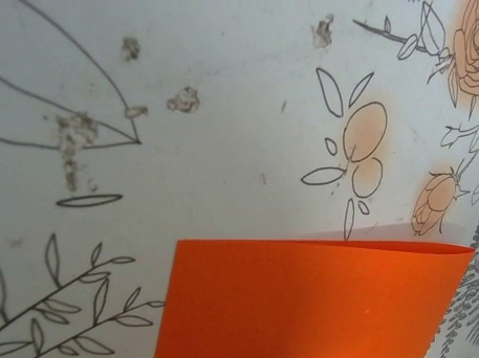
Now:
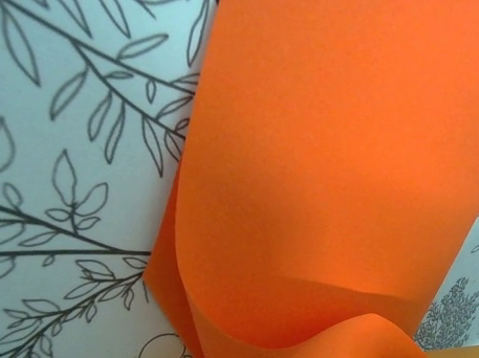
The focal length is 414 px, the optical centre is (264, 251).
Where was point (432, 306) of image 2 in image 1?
out of view
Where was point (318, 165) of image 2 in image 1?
out of view
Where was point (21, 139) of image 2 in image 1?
out of view
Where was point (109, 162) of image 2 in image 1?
out of view
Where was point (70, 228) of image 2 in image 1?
out of view
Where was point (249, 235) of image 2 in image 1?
out of view
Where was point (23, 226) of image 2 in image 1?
out of view
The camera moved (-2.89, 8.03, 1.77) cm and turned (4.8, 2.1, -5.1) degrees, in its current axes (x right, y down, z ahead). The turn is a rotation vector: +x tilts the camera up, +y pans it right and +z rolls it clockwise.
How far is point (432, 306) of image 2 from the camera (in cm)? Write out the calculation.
Match in image 1: out of view, so can't triangulate
Estimated depth: about 13.4 cm
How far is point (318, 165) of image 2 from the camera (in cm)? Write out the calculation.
Match in image 1: out of view, so can't triangulate
Estimated depth: about 7.7 cm
